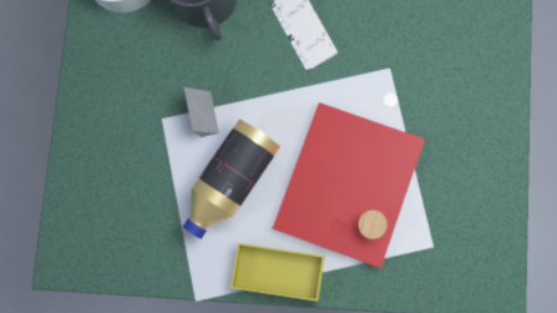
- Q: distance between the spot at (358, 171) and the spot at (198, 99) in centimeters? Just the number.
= 23.6
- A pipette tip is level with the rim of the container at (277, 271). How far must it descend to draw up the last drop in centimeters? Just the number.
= 2.2
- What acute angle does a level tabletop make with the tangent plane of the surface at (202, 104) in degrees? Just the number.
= 64
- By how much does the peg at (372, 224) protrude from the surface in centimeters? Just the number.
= 2.6
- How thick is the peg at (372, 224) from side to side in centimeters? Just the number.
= 3.7
